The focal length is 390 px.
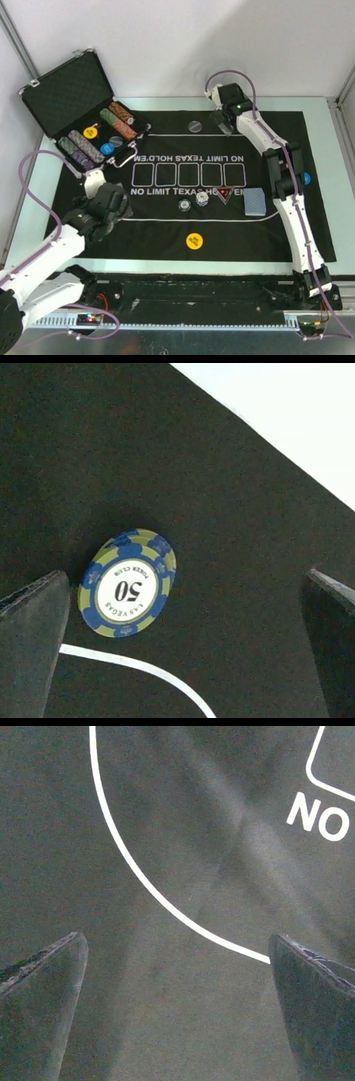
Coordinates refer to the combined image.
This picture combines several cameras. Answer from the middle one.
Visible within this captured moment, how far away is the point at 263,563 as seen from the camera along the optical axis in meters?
0.217

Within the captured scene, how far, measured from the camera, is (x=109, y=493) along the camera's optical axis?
15.5 centimetres

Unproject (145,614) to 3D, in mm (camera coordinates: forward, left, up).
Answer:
(170, 14, -32)

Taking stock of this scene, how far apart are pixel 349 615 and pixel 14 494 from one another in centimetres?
11.2

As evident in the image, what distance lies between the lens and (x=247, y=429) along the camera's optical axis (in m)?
0.185

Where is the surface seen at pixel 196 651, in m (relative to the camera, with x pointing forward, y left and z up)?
(0.205, -0.010, -0.058)

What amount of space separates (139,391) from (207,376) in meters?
0.033

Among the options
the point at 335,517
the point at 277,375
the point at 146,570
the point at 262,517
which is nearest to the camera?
the point at 146,570

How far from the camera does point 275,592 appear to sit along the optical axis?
22.9 centimetres

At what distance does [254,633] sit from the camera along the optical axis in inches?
8.99

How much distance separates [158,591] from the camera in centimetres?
17.2

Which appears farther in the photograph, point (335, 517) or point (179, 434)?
point (335, 517)

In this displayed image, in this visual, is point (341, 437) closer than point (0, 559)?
No

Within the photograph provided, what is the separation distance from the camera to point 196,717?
219mm

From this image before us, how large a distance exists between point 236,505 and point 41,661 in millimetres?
115

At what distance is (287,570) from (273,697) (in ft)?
0.292

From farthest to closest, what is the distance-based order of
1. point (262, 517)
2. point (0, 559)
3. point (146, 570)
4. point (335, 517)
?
point (335, 517), point (262, 517), point (146, 570), point (0, 559)

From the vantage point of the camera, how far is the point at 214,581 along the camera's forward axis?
0.199 m

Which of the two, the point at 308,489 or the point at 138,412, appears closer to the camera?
the point at 138,412

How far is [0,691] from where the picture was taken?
0.098 meters

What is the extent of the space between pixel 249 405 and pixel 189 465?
0.141 ft

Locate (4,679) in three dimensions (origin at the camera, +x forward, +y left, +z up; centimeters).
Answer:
(10.0, 4.4, -3.5)

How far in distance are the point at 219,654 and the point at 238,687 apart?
0.033 m
